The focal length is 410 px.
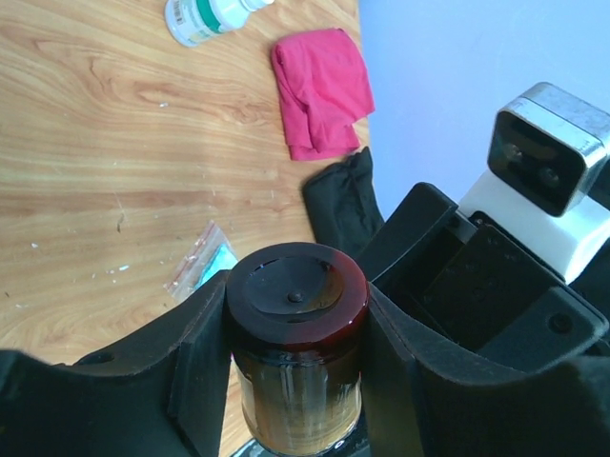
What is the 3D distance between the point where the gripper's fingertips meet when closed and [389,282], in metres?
0.061

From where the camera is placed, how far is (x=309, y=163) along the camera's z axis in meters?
0.601

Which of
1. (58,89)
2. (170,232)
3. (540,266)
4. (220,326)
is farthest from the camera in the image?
(170,232)

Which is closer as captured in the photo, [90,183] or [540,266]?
[540,266]

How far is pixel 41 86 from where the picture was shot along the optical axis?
277 millimetres

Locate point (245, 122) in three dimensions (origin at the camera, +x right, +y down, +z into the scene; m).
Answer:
(-0.069, -0.122, 0.475)

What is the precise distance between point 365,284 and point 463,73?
788 millimetres

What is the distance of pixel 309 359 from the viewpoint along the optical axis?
0.109m

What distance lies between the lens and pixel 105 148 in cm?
31.7

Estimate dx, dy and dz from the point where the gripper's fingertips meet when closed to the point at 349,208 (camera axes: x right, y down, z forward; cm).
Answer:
(7.3, -5.2, 50.9)

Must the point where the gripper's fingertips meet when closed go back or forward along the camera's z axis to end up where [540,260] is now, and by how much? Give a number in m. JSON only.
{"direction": "forward", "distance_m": 0.030}

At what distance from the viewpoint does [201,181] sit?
406 millimetres

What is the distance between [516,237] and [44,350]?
292 millimetres

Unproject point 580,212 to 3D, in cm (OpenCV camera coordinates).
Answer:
(11.5, -0.7, 17.2)

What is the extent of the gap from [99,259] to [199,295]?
22.8cm

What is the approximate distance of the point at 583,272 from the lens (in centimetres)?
21.6

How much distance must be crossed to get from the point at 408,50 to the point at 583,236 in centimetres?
76.1

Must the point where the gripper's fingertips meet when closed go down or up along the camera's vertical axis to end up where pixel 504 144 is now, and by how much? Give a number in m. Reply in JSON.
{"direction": "up", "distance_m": 0.056}

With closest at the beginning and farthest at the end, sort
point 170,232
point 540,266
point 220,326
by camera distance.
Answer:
point 220,326 → point 540,266 → point 170,232

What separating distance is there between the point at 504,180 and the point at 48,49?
30.5 centimetres

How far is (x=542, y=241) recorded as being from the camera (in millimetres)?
178

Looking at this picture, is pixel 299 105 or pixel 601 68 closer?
pixel 299 105

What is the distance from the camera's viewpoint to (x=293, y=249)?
0.440 feet

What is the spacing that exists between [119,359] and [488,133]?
2.702 feet

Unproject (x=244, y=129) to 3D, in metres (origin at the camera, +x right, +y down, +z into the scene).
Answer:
(-0.070, -0.113, 0.471)

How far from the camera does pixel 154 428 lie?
0.064 metres

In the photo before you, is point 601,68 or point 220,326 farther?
point 601,68
